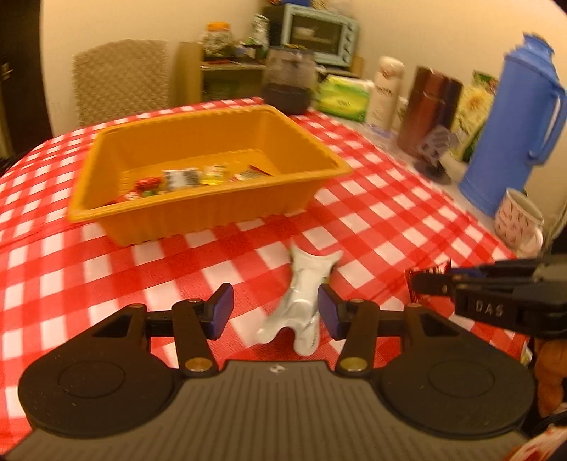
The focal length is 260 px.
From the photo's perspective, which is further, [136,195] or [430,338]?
[136,195]

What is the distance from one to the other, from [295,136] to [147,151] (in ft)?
0.684

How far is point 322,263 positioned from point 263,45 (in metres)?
1.275

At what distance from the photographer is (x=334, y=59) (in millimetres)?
1202

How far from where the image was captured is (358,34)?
3.755ft

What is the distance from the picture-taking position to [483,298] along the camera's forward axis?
10.9cm

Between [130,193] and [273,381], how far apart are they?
0.254 metres

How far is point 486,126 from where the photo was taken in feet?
1.112

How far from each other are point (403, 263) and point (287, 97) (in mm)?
449

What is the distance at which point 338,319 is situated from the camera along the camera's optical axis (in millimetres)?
93

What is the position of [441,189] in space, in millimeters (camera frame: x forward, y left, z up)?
(394, -287, 59)

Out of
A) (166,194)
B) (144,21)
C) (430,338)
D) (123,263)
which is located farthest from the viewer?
(144,21)

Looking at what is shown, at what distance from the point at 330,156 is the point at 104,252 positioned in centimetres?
25.7

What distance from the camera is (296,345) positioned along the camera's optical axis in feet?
0.524

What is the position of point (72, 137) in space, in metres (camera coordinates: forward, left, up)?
(0.431, 0.449, 0.191)

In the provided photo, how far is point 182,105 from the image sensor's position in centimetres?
117.1

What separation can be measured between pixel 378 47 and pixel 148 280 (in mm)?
1440

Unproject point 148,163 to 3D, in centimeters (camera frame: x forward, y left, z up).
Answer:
(34.3, 18.4, 8.6)

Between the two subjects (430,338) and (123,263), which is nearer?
(430,338)

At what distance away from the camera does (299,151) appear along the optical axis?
32.3 centimetres

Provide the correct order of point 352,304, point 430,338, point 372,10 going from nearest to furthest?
point 430,338, point 352,304, point 372,10

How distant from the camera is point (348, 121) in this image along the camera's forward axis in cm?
62.1

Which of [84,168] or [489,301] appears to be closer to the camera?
[489,301]
